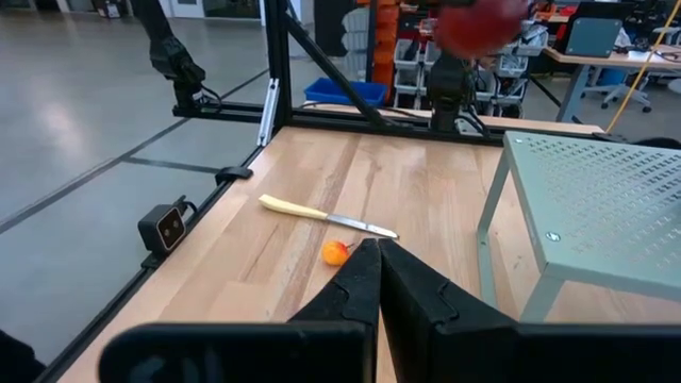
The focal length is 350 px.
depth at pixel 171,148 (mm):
2490
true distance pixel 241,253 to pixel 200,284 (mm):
62
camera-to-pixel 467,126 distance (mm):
757
